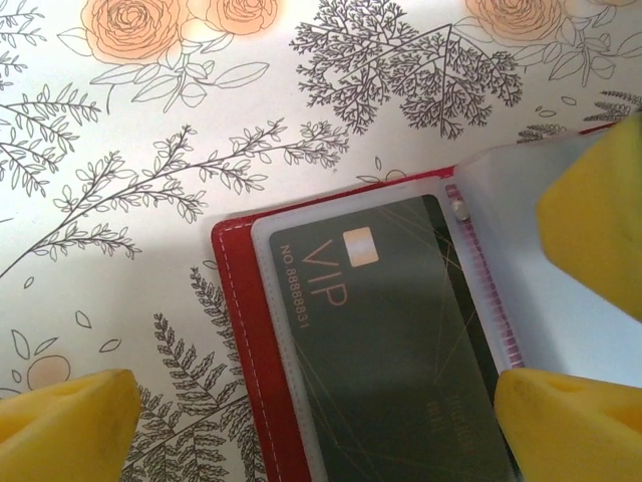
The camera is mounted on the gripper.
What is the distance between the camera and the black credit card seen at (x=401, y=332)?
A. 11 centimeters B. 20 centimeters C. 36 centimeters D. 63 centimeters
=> A.
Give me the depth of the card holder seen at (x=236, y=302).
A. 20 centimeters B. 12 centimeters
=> B.
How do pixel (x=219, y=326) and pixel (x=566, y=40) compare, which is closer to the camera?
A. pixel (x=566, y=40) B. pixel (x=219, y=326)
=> B.
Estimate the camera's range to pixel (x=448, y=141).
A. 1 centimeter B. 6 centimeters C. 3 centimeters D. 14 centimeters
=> D.
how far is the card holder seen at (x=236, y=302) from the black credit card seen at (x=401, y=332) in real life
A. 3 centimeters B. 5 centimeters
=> B.
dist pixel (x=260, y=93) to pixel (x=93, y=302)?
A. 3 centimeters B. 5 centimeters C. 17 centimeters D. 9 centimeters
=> D.
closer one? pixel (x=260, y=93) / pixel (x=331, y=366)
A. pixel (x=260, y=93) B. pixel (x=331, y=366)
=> B.
